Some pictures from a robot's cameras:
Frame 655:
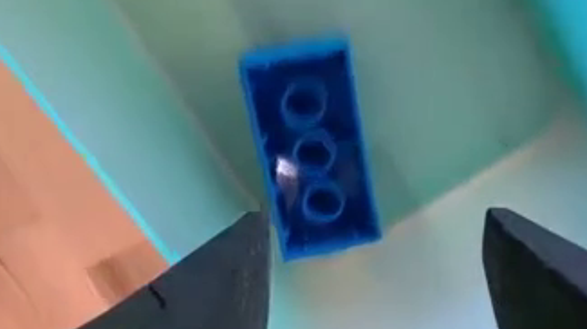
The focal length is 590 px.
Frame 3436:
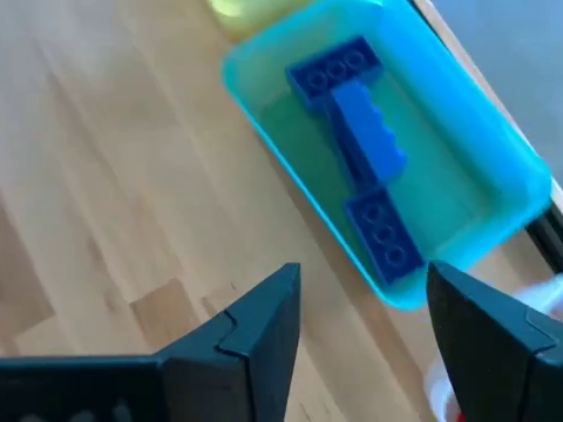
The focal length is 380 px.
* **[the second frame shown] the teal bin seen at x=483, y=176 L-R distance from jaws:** 10.1 cm right
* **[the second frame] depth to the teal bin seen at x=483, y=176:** 28.2 cm
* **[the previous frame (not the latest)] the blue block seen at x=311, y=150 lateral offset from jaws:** 1.6 cm left
